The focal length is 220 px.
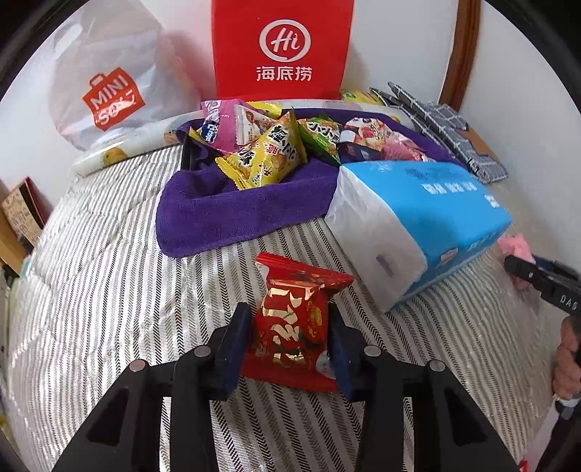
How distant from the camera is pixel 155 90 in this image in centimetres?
21.8

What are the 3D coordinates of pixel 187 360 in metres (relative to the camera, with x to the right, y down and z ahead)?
(-0.036, 0.039, 0.068)

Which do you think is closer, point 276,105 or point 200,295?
point 200,295

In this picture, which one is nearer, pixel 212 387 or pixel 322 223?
pixel 212 387

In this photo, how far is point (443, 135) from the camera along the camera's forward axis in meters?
0.293

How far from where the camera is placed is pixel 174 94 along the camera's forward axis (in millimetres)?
246

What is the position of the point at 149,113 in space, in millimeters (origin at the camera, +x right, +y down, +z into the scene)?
(-206, -210, 239)

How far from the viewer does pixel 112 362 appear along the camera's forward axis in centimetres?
9.6

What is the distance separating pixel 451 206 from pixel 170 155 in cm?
32.2

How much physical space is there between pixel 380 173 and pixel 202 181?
0.138 meters

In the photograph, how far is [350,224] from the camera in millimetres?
142

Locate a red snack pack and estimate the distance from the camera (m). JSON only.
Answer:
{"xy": [292, 327], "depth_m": 0.097}

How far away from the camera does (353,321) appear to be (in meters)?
0.125

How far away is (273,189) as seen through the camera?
0.142 metres

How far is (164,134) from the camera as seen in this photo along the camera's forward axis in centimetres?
25.0

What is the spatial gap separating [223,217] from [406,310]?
0.135 metres

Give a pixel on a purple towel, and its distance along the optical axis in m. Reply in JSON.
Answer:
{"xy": [236, 211], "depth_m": 0.141}

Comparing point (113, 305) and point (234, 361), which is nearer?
point (234, 361)

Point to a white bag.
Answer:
(109, 84)

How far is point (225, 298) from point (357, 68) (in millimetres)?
574

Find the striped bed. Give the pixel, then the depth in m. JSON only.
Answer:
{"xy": [109, 291], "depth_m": 0.127}

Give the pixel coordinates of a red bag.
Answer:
(281, 47)
